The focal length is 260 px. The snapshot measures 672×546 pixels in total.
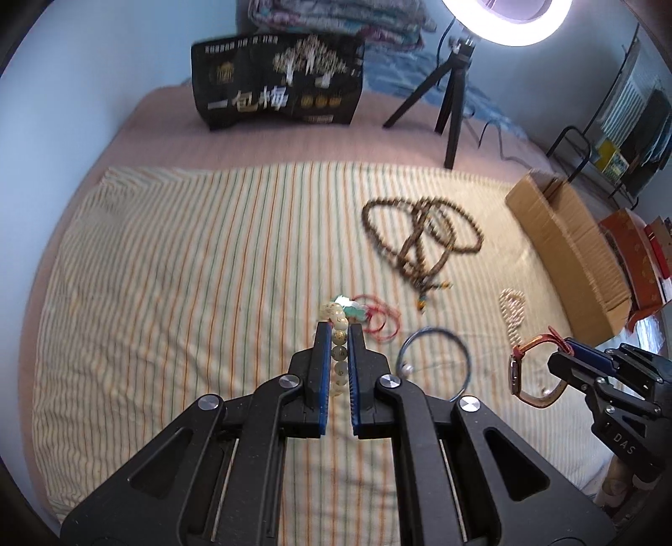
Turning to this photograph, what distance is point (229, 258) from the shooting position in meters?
0.22

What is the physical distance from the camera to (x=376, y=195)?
0.29 meters

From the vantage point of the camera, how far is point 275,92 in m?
0.29

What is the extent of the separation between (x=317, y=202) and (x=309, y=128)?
161mm

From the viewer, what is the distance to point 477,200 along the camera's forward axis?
32.4 cm

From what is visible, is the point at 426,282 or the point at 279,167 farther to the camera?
the point at 279,167

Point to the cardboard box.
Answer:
(563, 256)

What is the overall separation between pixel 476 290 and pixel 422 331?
86mm

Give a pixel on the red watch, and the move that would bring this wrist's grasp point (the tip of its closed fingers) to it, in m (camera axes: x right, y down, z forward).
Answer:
(531,370), offset (0.217, 0.082, 0.079)

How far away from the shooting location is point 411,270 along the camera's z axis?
0.811ft

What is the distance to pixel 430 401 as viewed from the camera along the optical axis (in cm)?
7.2

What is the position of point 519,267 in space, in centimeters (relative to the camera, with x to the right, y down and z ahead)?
(23.7, 0.3, 27.6)

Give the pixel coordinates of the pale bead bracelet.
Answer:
(338,336)

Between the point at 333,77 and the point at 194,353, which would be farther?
the point at 333,77

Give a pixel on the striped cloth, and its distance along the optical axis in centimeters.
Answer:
(189, 273), 20.8 centimeters

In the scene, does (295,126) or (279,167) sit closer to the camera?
(279,167)

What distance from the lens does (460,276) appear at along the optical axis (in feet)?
0.83

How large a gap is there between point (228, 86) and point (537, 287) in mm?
493

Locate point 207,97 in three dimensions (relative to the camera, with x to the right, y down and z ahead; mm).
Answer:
(-178, -231, 268)

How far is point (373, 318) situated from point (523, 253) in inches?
9.63

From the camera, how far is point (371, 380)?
0.08 metres
